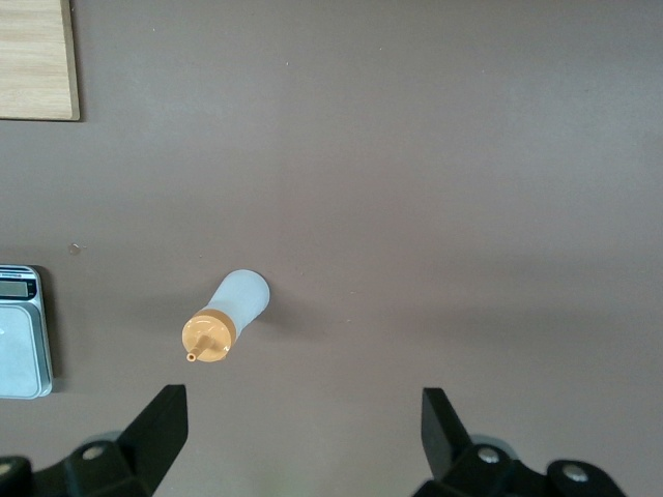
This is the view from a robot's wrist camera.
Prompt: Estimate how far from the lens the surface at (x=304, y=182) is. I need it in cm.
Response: 53.5 centimeters

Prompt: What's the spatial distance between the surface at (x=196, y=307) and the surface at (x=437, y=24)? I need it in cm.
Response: 49.4 centimeters

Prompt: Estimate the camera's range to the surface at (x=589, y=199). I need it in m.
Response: 0.522 meters

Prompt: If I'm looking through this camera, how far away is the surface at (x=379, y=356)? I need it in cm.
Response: 58.3 centimeters

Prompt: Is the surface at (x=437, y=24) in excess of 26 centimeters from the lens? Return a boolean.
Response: true

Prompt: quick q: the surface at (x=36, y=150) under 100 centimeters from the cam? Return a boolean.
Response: true

